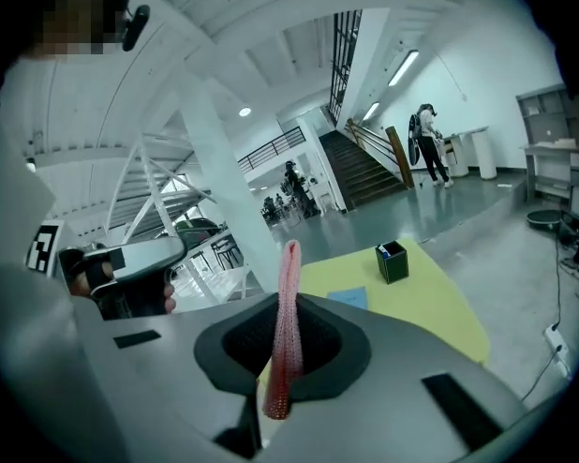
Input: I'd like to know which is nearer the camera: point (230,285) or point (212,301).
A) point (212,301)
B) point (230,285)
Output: A)
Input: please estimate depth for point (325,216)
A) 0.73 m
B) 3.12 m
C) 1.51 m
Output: B)
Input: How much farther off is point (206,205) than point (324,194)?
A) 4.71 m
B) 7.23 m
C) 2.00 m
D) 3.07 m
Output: D)
